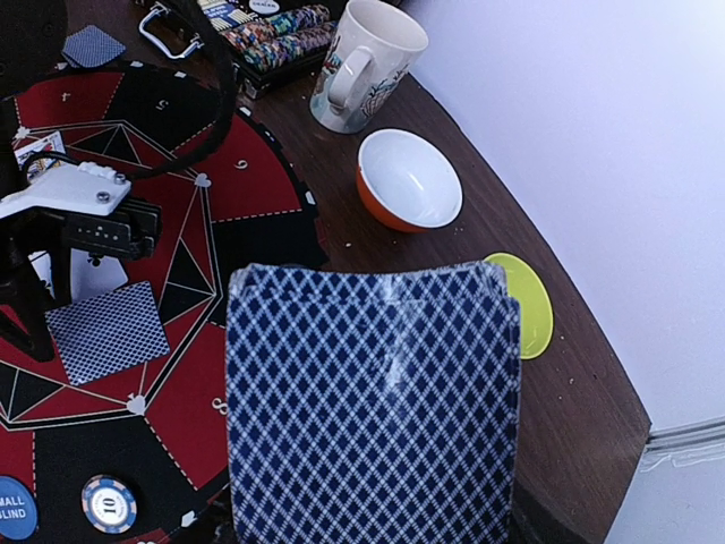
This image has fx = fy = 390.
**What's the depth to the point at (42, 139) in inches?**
Roughly 10.4in

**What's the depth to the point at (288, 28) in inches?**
Roughly 16.7in

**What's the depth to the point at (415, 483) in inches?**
Roughly 2.6in

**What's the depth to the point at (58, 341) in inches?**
Roughly 8.6in

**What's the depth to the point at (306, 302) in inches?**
Roughly 2.8in

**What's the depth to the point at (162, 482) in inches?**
Roughly 8.6in

